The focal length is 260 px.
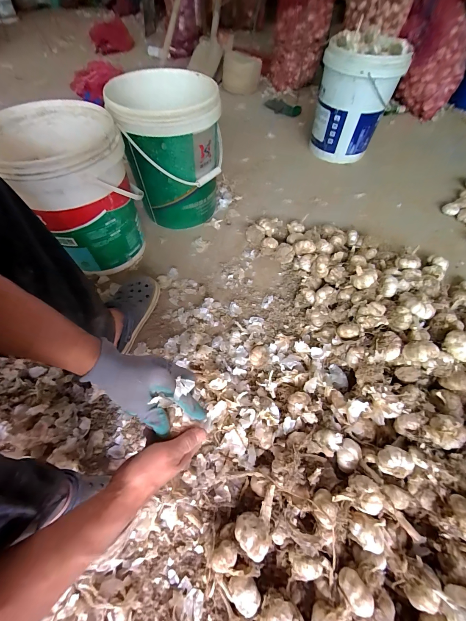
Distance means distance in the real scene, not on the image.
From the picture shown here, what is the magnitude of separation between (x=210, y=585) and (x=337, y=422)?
1.164 feet

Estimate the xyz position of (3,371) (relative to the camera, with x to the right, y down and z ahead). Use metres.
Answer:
(-0.540, 0.144, 0.605)

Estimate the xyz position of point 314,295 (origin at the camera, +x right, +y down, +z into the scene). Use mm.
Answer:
(218, -40, 685)

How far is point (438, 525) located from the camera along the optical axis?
41.1 centimetres

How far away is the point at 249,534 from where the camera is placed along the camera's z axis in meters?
0.417

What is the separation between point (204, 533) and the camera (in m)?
0.445

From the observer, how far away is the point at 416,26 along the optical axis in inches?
50.63

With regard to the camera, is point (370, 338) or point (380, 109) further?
point (380, 109)

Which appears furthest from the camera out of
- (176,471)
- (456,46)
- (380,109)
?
(456,46)

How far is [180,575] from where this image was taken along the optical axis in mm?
443

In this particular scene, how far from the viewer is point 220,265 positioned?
31.63 inches

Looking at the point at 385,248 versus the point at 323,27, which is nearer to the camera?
the point at 385,248

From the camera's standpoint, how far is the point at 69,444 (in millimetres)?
517

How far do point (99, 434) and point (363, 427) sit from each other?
0.552 meters

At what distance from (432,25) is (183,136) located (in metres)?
1.649

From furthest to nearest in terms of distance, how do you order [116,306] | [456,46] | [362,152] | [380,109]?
1. [456,46]
2. [362,152]
3. [380,109]
4. [116,306]

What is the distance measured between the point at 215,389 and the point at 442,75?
77.67 inches

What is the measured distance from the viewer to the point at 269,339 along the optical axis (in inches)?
26.39

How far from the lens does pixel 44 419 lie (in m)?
0.522

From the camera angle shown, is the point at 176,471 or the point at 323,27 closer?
the point at 176,471

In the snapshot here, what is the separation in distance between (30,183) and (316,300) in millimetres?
680

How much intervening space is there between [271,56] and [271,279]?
1.637 metres

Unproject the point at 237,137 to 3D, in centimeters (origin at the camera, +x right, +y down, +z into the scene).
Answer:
(2.3, -81.6, 121.7)
